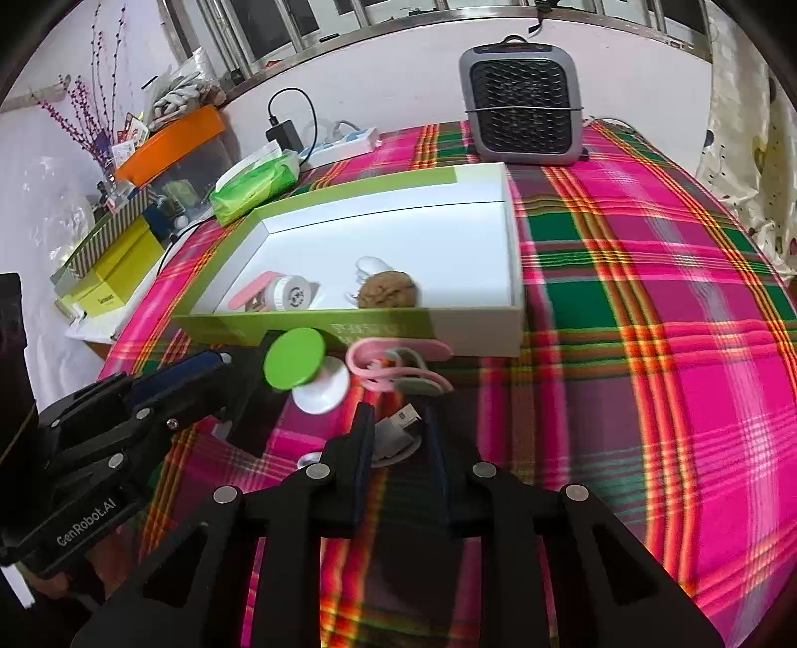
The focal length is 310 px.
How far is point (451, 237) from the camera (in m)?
0.205
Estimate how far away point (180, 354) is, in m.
0.218
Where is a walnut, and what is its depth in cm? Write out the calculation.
Pixel: (391, 289)
Endpoints: (360, 289), (416, 288)
Size in the image = √((416 − 360)² + (289 − 288)²) = 56 px
True size ≈ 2.9 cm
Depth = focal length × true size / size in the image = 310 × 2.9 / 56 = 16.1 cm
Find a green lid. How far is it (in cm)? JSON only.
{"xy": [294, 358], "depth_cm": 13.5}
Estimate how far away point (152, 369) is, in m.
0.221
